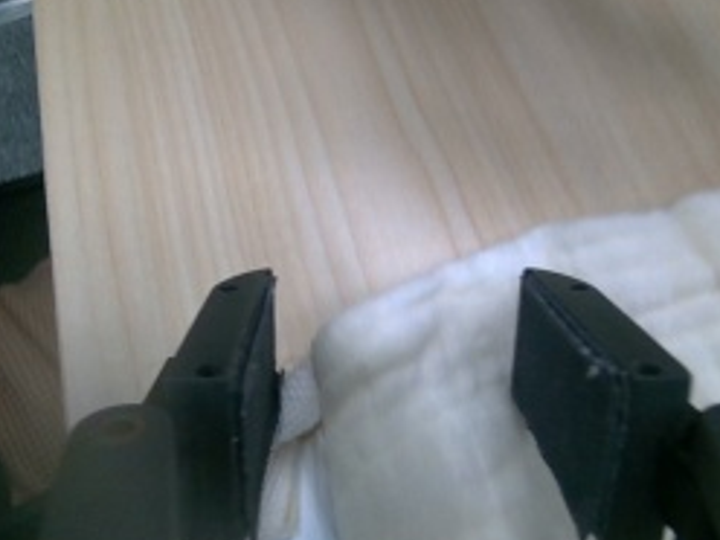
**From this vantage point, how far off is the spot at column 100, row 500?**
The depth is 5.5 centimetres.

**What's the camera's distance to the spot at column 463, row 442?**
It's 11.1 centimetres away.

**i need the depth for the spot at column 442, row 193**
The spot at column 442, row 193 sits about 13.2 centimetres away.

**Compare the spot at column 364, row 358 with the spot at column 625, row 399: which one is closer to the camera?**
The spot at column 625, row 399 is the nearer one.

